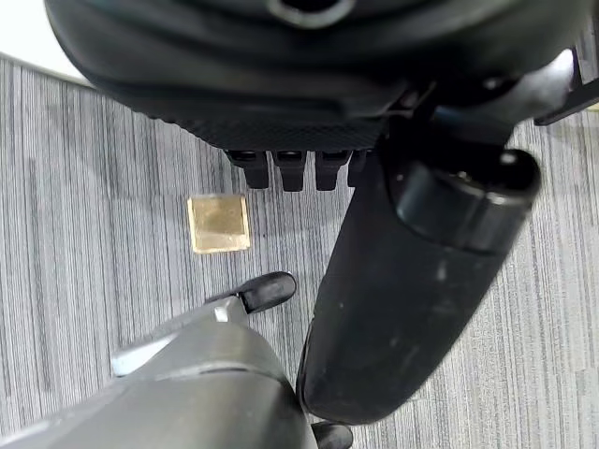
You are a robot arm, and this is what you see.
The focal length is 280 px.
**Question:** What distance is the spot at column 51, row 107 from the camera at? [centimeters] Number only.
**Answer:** 55.6

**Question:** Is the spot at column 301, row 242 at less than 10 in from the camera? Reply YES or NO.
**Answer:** NO

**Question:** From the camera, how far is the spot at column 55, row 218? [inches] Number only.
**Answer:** 21.8

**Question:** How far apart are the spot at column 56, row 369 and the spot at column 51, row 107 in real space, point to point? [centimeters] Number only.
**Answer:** 52.3

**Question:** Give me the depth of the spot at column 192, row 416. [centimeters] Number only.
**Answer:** 7.5

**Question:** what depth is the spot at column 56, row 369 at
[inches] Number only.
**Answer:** 21.8

